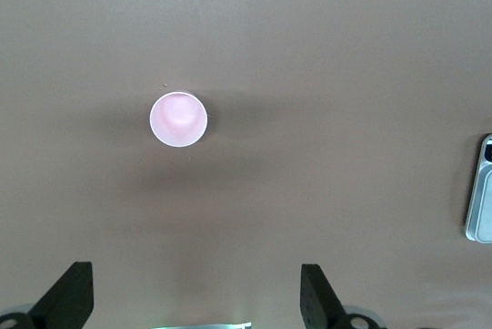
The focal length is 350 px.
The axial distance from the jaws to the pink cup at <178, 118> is 15.0 in.
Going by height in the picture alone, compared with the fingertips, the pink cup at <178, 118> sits higher.
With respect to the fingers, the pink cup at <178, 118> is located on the left.
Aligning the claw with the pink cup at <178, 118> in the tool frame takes 2.2 in to the left and 2.3 in up.
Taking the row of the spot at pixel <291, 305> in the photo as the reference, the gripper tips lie above it.
